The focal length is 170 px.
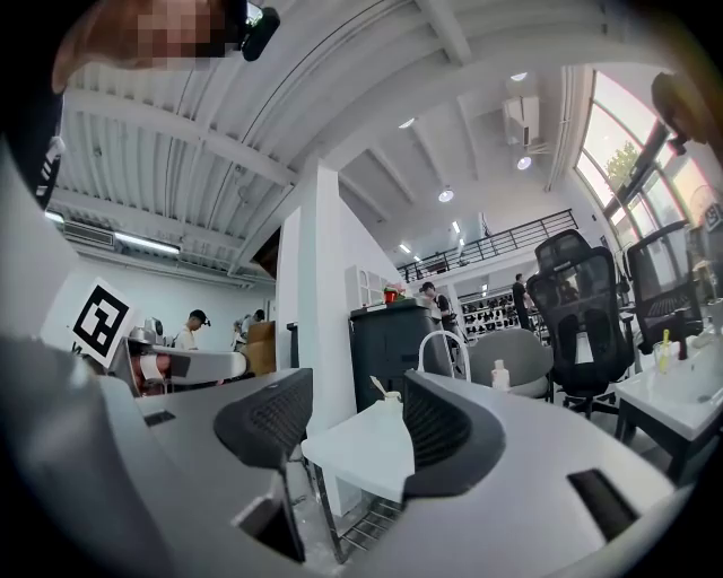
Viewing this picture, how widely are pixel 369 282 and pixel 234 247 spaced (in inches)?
96.43

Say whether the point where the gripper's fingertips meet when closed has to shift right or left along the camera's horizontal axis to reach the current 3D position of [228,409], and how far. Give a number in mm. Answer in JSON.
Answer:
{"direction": "left", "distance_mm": 35}

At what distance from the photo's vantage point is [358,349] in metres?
1.048

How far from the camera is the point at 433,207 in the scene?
5728 millimetres

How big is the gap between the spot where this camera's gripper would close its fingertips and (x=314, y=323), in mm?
841

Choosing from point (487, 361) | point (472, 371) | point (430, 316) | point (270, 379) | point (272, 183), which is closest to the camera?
point (270, 379)

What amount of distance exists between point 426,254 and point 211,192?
6.719 m

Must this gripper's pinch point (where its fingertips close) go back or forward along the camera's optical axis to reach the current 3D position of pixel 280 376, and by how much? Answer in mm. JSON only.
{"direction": "back", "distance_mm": 29}

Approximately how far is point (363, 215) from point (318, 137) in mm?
5005

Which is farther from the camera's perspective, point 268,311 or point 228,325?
point 268,311

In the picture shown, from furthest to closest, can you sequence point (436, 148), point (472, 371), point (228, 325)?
point (436, 148) → point (228, 325) → point (472, 371)

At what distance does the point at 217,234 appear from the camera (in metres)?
2.332

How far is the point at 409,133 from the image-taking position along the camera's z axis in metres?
3.595

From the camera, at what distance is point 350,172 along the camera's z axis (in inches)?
186.88

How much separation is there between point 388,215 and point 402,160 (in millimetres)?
2425

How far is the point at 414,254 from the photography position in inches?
267.81

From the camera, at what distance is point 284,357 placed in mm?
1578

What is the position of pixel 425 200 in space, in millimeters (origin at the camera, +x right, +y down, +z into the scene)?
(2459, -3304, 5843)

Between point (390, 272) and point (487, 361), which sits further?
point (390, 272)

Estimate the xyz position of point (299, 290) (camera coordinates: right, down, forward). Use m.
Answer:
(-0.383, 0.022, 1.041)

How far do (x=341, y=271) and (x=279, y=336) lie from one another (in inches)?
41.48

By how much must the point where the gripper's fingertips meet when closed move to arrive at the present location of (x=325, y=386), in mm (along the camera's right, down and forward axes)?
(-171, 459, 689)

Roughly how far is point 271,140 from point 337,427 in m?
2.238

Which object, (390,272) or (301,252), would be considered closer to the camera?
(301,252)

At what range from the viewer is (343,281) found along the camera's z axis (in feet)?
3.718

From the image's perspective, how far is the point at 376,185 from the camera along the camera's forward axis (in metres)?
5.322

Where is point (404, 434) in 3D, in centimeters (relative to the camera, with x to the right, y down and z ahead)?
(15.2, 50.3, 46.6)
